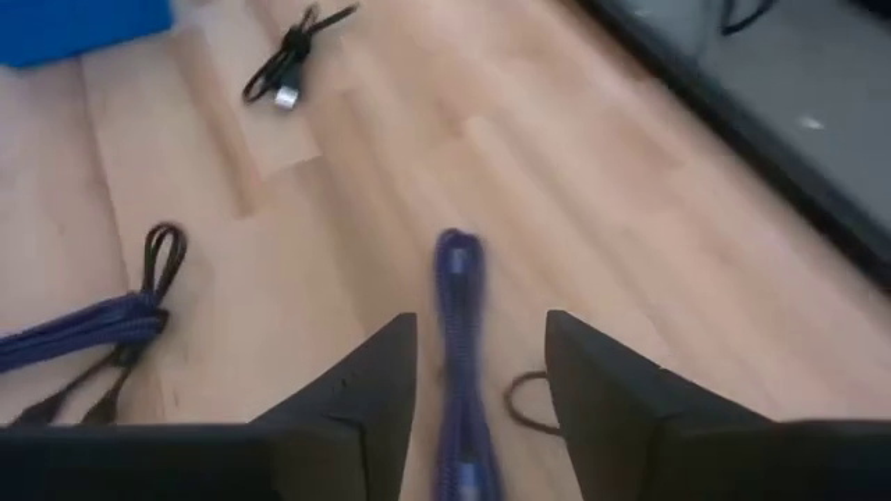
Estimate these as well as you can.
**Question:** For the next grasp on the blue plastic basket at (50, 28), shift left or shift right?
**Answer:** left

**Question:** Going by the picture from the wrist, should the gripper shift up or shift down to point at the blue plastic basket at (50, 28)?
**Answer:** up

